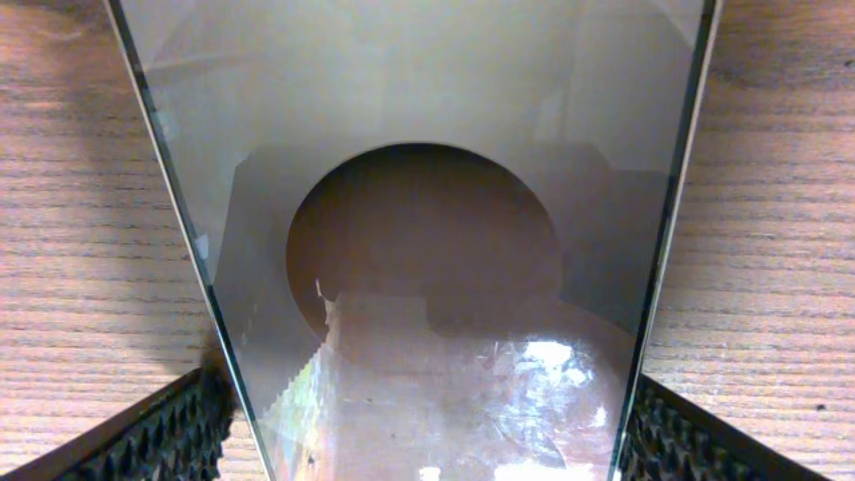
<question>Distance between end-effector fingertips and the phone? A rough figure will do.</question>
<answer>56 mm</answer>
